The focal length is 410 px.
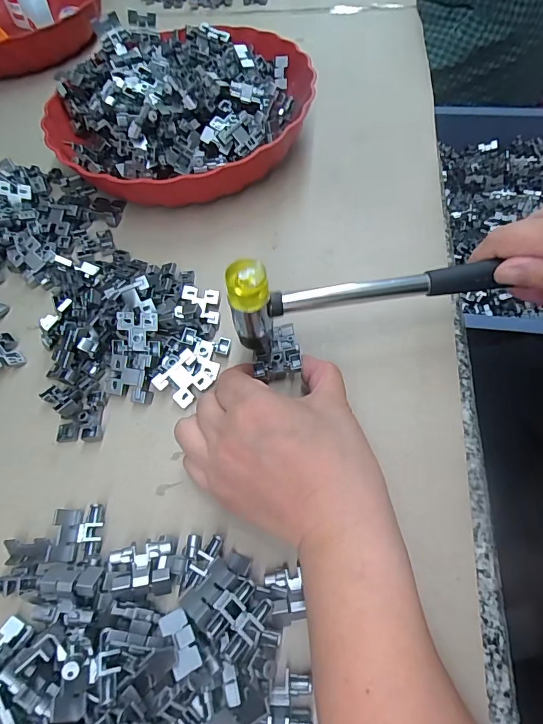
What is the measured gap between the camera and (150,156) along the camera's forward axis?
351mm

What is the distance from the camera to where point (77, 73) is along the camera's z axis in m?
0.386

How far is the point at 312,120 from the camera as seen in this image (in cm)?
40.7

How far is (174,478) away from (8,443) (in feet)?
0.382

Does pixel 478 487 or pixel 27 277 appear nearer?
pixel 478 487

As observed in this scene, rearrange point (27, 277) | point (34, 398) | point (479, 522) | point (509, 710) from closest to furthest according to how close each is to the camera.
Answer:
point (509, 710) → point (479, 522) → point (34, 398) → point (27, 277)

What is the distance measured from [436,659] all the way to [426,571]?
5.7cm

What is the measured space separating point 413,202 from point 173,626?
13.67 inches

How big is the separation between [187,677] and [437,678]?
10.2cm

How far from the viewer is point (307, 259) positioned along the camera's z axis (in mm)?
330

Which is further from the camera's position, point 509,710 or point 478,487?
point 478,487

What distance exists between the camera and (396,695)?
0.492 feet

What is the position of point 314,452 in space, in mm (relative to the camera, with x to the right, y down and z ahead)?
(20, 41, 190)

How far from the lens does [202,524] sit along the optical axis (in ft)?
0.779

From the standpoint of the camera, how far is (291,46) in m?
0.396

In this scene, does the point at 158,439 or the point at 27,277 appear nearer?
the point at 158,439

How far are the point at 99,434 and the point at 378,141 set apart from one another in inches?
14.33

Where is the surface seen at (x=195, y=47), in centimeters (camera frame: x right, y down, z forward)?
(-7.4, -30.7, 40.1)

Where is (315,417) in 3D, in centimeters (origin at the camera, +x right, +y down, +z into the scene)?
(2.2, 2.7, 20.2)

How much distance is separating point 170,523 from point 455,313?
23.3 centimetres

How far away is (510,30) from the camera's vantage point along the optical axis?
68.2cm

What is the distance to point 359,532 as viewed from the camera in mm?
178

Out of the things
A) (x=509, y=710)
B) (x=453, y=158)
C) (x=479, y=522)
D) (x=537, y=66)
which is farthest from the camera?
(x=537, y=66)
